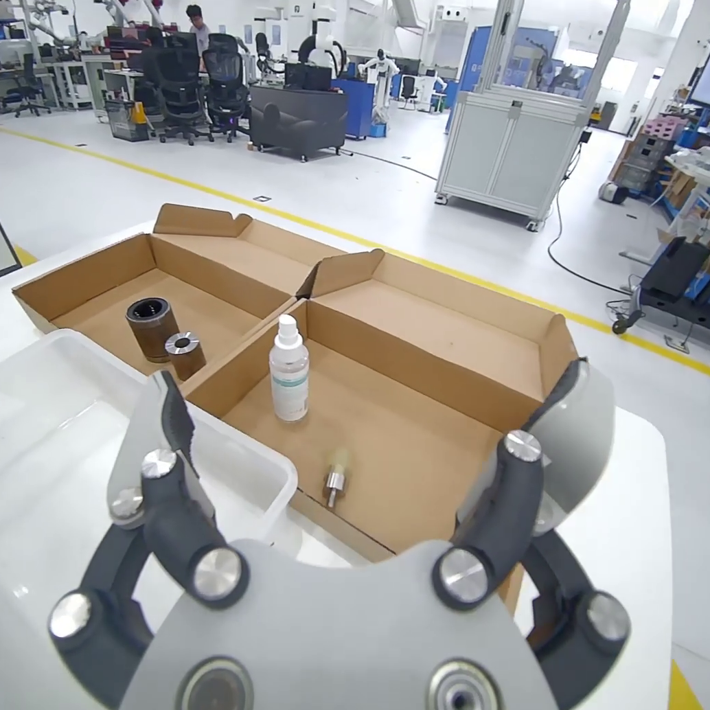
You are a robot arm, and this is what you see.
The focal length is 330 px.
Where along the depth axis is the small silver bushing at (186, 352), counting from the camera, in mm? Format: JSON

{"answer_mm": 379}

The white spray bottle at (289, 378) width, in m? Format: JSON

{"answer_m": 0.04}

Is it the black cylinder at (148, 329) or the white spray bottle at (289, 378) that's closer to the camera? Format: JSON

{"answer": "white spray bottle"}

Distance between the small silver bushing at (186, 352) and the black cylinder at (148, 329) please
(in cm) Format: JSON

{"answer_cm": 6}

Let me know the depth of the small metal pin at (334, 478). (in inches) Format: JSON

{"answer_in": 13}

